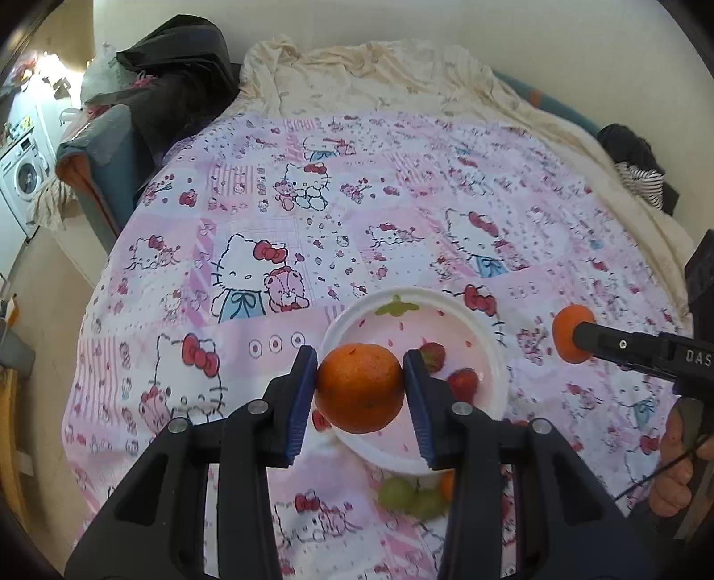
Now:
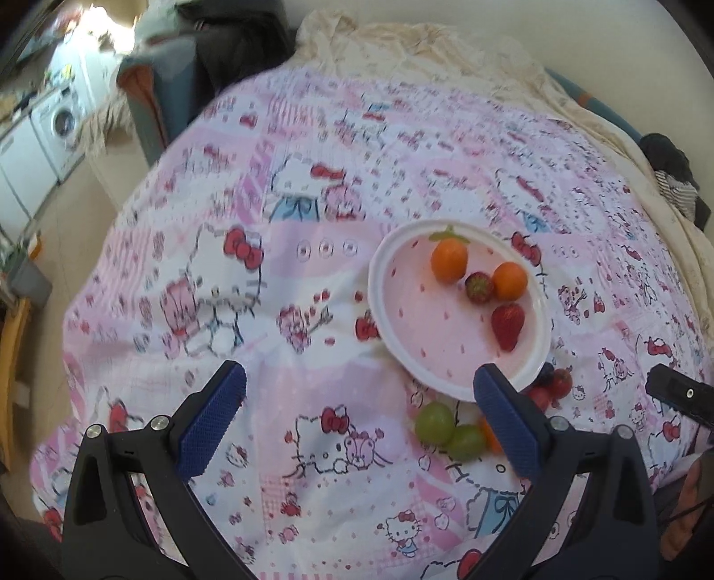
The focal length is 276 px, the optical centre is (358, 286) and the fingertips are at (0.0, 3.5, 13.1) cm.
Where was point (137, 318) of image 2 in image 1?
[122, 425]
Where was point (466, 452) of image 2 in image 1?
[429, 510]
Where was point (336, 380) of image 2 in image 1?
[301, 471]
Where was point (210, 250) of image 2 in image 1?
[171, 358]
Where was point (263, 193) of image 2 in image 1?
[210, 287]
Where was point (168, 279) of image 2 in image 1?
[142, 390]
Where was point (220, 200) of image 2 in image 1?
[171, 304]
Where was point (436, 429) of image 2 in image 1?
[396, 500]
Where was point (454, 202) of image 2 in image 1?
[401, 262]
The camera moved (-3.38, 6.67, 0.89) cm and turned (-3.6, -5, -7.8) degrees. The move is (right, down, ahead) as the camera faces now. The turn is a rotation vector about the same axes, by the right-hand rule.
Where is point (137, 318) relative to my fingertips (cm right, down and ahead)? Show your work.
Same point in image 1: (122, 425)
Lens distortion: too large to triangulate
Depth by eye ≈ 19.1 cm
Right of the camera ≈ -20.4 cm
Down from the camera ≈ 3.0 cm
Offset = (right, down, depth) - fingertips = (-20.4, 3.0, 19.1) - (0.0, 3.5, 13.1) = (-20.4, -0.5, 6.0) cm
Between the fingers? no
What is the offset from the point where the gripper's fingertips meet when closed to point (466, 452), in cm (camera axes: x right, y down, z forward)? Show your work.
Same point in image 1: (429, 510)
Lens distortion: too large to triangulate
Depth by eye ≈ 16.9 cm
Right of the camera ≈ 8.1 cm
Down from the camera ≈ 12.5 cm
Offset = (right, down, depth) - fingertips = (8.1, 12.5, 16.9) - (0.0, 3.5, 13.1) = (8.1, 9.0, 3.8) cm
Between the fingers? no
